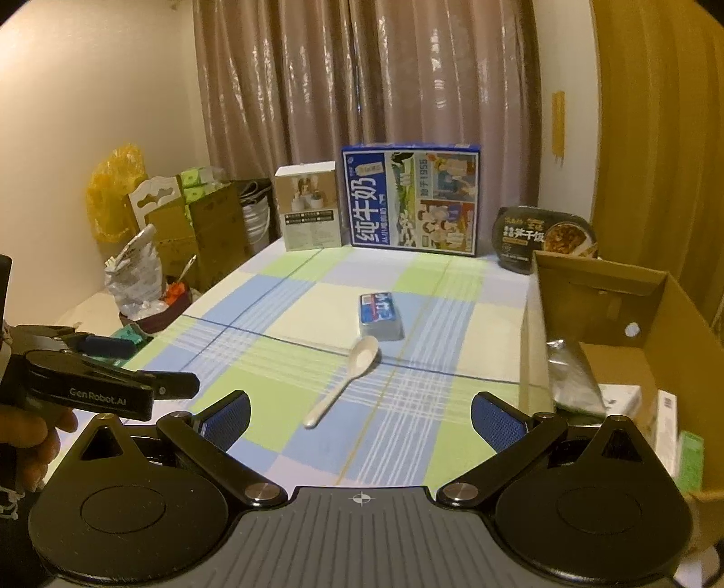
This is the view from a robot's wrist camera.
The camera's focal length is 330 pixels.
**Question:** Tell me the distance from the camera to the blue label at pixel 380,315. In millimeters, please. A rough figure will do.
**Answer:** 468

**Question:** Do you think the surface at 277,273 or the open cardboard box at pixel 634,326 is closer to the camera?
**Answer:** open cardboard box at pixel 634,326

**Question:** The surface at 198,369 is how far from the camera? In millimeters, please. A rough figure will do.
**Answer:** 441

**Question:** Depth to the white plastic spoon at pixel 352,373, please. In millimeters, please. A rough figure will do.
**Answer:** 419

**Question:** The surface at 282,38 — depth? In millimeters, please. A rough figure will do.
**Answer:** 1274

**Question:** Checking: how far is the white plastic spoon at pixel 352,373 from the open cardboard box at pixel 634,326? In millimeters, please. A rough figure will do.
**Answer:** 408

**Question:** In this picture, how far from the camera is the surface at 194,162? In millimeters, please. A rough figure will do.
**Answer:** 1792

